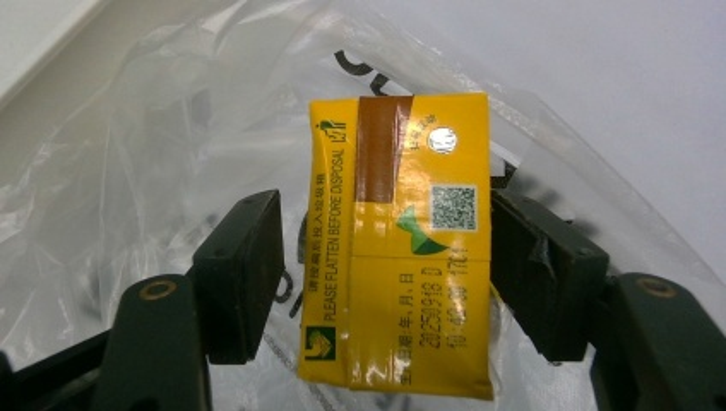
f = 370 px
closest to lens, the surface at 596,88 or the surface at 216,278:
the surface at 216,278
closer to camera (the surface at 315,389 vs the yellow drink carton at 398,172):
the yellow drink carton at 398,172
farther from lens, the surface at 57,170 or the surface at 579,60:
the surface at 579,60
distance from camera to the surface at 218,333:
0.071 meters
